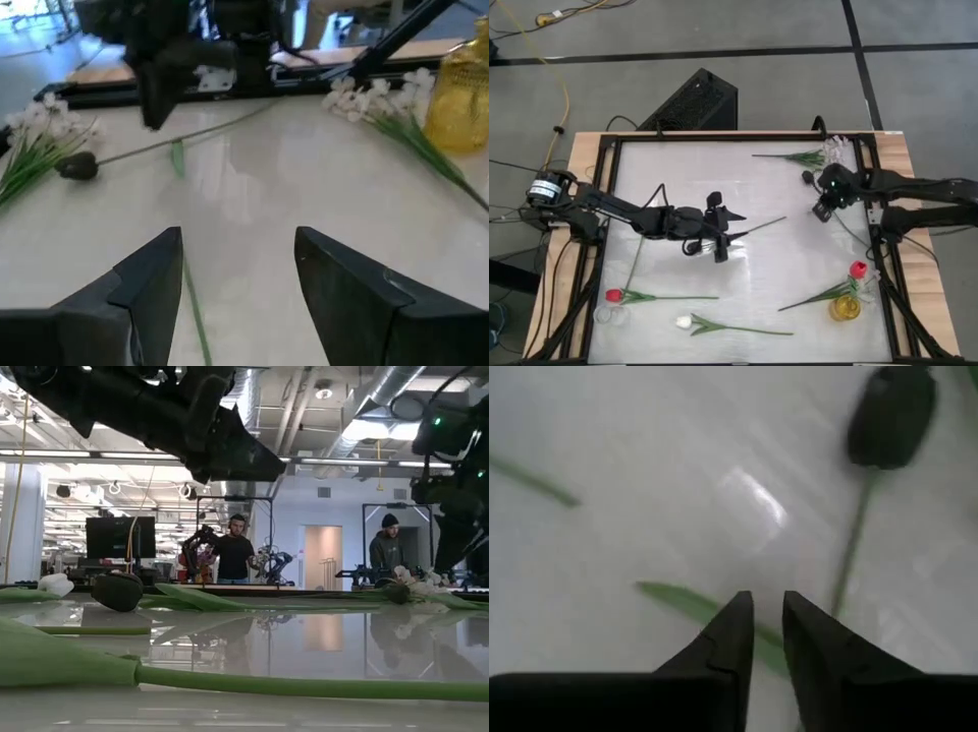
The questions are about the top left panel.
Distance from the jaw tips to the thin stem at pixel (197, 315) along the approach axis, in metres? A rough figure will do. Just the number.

0.12

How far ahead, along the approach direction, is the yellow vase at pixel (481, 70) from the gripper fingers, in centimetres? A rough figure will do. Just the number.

22

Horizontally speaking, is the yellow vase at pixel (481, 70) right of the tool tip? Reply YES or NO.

YES

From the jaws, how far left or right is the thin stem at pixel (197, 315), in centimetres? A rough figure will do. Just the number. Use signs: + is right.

-2

